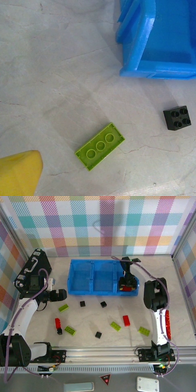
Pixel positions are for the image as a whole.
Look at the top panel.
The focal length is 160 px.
Operator: Tell me how long the green brick near (100, 152) is, end to end. I need it in cm. Round it. Just the number.
Robot: 6
Operator: Compared to 4.7cm, is the green brick near (100, 152) wider? (yes/no)
Robot: no
Operator: Roughly how far is the green brick near (100, 152) from the desk near (53, 81) in the actual scene, in cm? Round it. Just the number.
Robot: 12
Operator: Would you mind estimating how wide the black cube near (177, 117) is, in cm? Round it. Just the number.
Robot: 4
